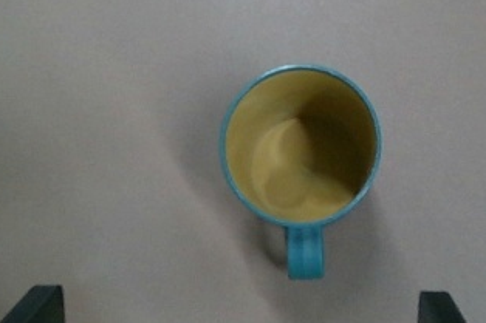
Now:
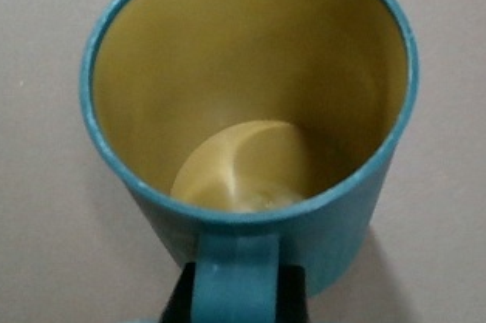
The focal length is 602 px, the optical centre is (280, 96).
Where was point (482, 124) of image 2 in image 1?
[461, 89]
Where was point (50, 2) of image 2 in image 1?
[150, 5]
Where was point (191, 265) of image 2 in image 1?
on the gripper
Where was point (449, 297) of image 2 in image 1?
[443, 197]
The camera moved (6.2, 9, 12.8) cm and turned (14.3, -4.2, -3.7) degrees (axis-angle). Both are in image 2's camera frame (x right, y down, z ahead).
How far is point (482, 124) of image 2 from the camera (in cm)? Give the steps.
Match in image 1: (461, 89)
Lens distortion: small
Corrected for the turn = (461, 89) rotated by (-14.3, 4.2, 3.7) degrees = (512, 258)
Shift in y = 258 - 124 = 134 px
Pixels from centre = 258 - 96 = 162 px
Depth = (focal length * move down - pixels from centre * move ahead) / shift = (602 * 9 - 162 * 12.8) / 134 = (5418 - 2073.6) / 134 = 3344.4 / 134 = 25.0 cm
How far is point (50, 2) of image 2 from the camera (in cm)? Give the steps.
Match in image 1: (150, 5)
Lens distortion: small
Corrected for the turn = (150, 5) rotated by (-14.3, 4.2, 3.7) degrees = (198, 150)
Shift in x = 198 - 50 = 148 px
Pixels from centre = 198 - 280 = -82 px
Depth = (focal length * move right - pixels from centre * move ahead) / shift = (602 * 6.2 - (-82) * 12.8) / 148 = (3732.4 - (-1049.6)) / 148 = 4782 / 148 = 32.3 cm
